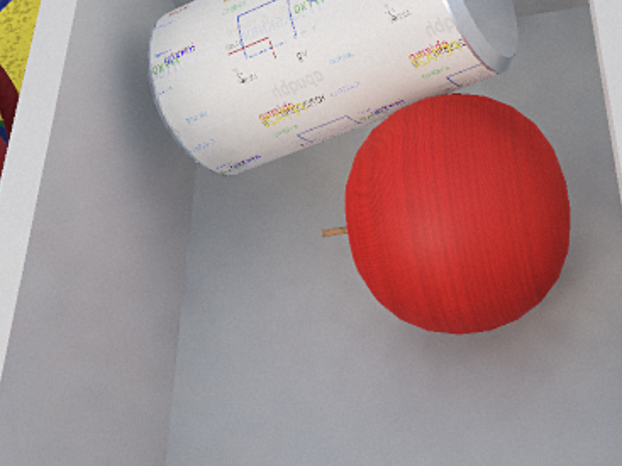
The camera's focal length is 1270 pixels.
As the crow flies, the spot at [16, 82] to the can at [334, 38] is 19.6 cm.
Measured in 3D, the distance from the spot at [282, 144] to the spot at [356, 207] is 5.3 cm.
Ranking the spot at [16, 82] and the spot at [473, 34] by depth, the farther comes out as the spot at [16, 82].
The segment joining the spot at [317, 151] and the spot at [570, 268] has a length of 12.3 cm.
Relative to the camera, the can at [334, 38] sits at a depth of 42.1 cm.
